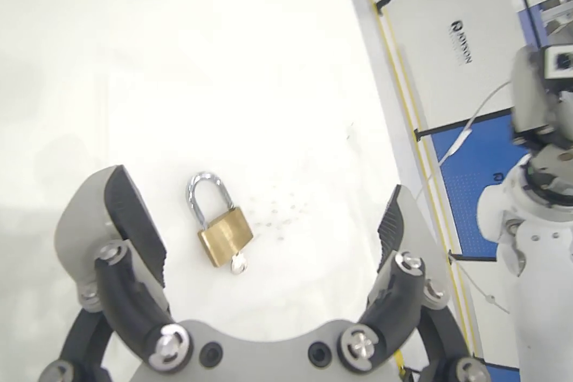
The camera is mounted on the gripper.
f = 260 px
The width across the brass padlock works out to 0.04 m.
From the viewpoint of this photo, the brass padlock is 0.22 m away.
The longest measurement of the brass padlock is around 0.10 m.
